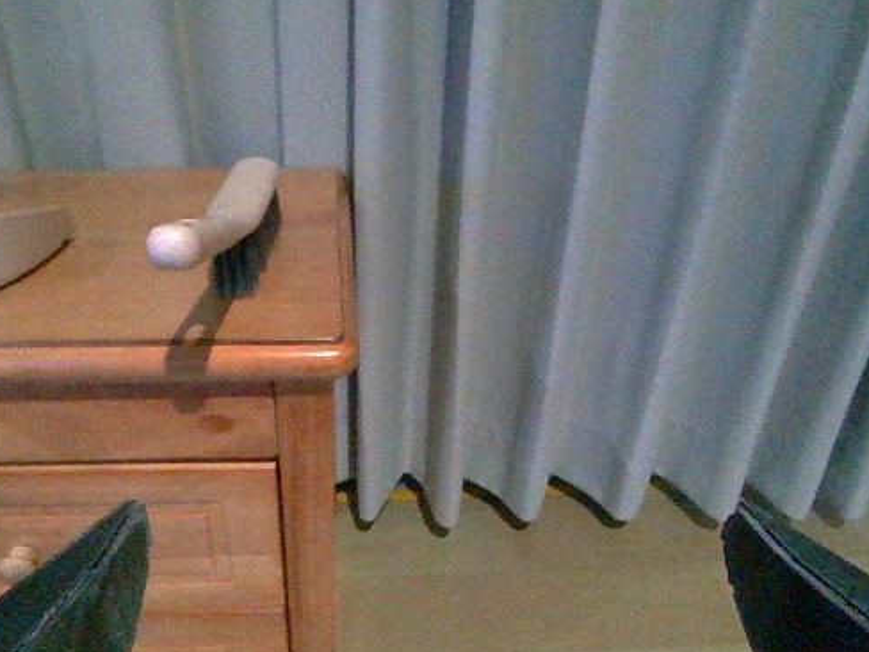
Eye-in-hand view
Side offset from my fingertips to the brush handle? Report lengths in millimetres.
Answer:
103mm to the left.
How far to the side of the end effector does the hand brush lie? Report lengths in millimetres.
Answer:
93mm to the left.
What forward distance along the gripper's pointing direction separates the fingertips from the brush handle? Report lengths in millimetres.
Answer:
256mm.
